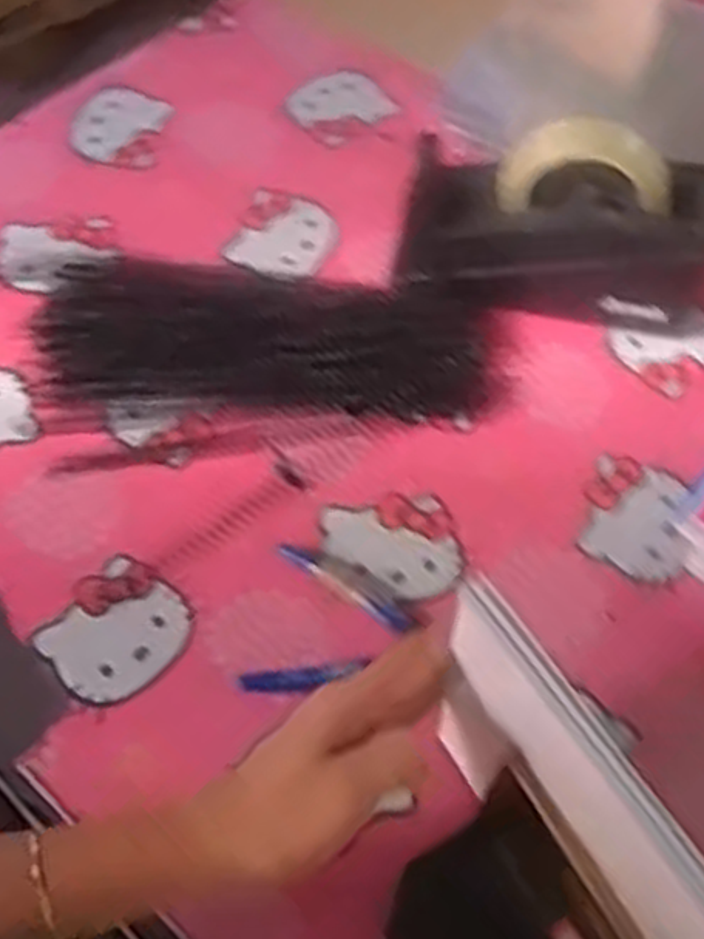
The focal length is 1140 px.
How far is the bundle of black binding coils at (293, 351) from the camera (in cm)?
72.9
